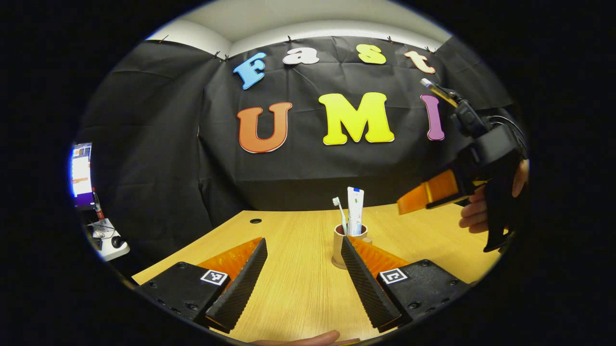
The distance between the camera and the bench at x=298, y=288 comes out to 0.225 meters.
Measured from the camera, pixel x=191, y=106 is 0.586 meters away.
From the viewpoint of this photo, pixel x=286, y=75 is 0.678 meters away.
Comparing pixel x=313, y=209 and pixel x=316, y=290, the smaller distance from the camera belongs to pixel x=316, y=290.
Measured point to point, pixel x=214, y=158 and the bench at x=298, y=288 are 0.739 meters apart.
